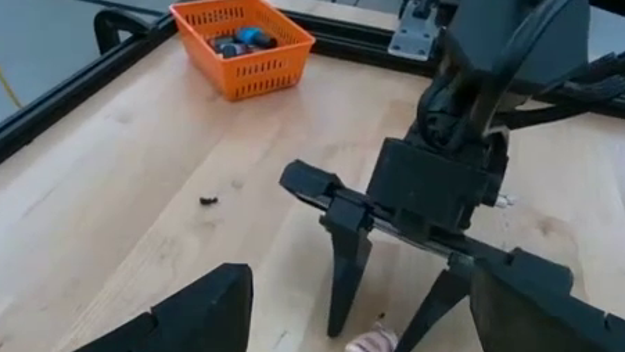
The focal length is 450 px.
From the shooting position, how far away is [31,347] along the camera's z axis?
0.267 m

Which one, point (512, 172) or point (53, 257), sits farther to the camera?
point (512, 172)

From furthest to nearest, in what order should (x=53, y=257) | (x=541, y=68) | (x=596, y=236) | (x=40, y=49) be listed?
(x=40, y=49), (x=596, y=236), (x=53, y=257), (x=541, y=68)

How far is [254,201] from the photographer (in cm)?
37.3

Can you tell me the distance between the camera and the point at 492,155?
0.263m

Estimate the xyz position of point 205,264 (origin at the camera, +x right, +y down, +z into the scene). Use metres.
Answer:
(-0.077, 0.063, 0.321)

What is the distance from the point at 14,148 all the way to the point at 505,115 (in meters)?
0.399

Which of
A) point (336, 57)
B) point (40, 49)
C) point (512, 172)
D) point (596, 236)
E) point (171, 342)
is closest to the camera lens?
point (171, 342)

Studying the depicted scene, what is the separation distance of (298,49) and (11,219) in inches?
11.92

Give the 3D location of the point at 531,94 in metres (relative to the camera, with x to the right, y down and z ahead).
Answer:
(0.105, -0.039, 0.214)

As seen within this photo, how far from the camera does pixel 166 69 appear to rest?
526 mm

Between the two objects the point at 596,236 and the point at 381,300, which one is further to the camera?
the point at 596,236

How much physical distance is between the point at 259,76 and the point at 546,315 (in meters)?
0.431

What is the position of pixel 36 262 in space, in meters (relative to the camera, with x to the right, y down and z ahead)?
(-0.194, 0.061, 0.313)

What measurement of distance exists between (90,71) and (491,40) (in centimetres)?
42.0

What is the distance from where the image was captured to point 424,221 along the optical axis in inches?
9.92

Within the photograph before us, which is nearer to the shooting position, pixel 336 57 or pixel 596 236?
pixel 596 236

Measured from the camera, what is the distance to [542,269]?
23.6cm

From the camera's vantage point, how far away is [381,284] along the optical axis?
0.318m

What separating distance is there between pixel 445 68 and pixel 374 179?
2.89 inches

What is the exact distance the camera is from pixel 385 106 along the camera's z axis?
0.497m

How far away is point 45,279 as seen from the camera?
11.93 inches

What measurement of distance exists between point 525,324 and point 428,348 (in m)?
0.221
